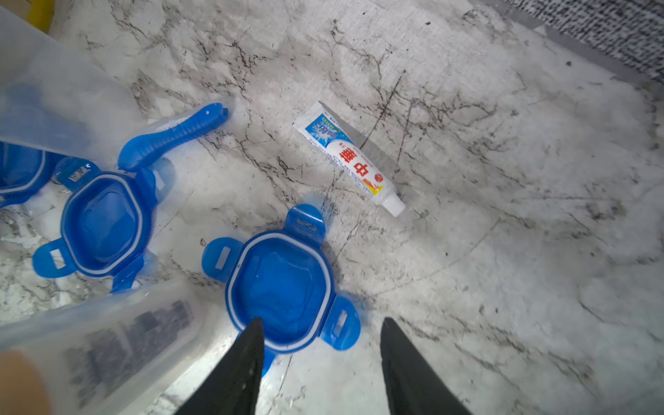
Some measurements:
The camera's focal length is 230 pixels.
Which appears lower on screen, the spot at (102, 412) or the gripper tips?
the spot at (102, 412)

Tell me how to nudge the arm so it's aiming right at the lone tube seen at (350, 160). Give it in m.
0.019 m right and 0.035 m up

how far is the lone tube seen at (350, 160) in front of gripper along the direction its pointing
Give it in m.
~0.107 m

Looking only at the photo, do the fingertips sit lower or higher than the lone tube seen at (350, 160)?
lower

